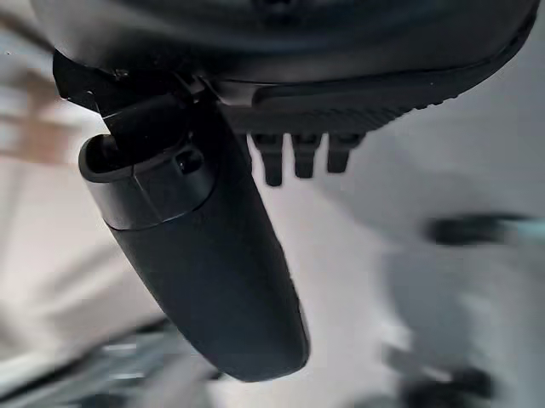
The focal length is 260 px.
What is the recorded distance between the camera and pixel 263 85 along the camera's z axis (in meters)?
0.063

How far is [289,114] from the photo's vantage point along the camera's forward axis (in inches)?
3.09

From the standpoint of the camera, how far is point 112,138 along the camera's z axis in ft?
0.196

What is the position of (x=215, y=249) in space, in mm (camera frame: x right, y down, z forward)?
(-15, 10, 69)

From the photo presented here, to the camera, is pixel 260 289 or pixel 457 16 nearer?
pixel 457 16

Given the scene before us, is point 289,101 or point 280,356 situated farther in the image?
point 280,356

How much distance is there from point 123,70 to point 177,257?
44 mm

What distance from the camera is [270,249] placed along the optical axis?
8.3 centimetres

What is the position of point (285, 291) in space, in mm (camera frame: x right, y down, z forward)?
(5, 28, 92)

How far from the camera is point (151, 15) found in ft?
0.152

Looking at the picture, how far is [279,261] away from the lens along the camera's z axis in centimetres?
8.9

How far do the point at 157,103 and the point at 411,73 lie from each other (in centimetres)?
5.9

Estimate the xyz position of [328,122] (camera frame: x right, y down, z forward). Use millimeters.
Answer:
(18, -29, 82)

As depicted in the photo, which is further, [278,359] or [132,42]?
[278,359]

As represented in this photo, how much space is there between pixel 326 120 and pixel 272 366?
91 mm

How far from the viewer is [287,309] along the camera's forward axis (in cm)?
9.3

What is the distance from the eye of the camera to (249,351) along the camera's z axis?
0.090 metres

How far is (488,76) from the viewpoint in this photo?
66 mm

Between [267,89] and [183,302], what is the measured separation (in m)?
0.063

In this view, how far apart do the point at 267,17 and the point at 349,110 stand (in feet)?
0.113

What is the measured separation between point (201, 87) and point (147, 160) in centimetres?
2.2
